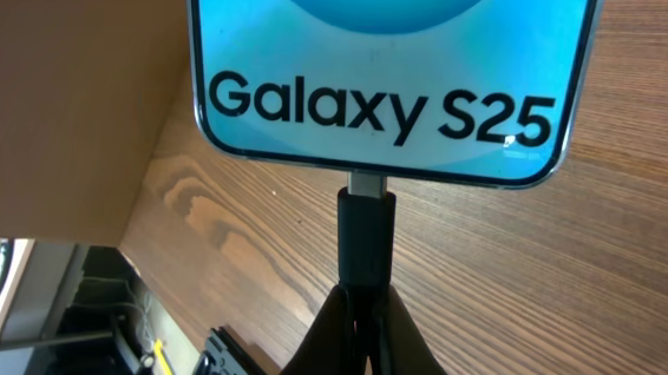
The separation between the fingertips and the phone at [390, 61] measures 6 cm.
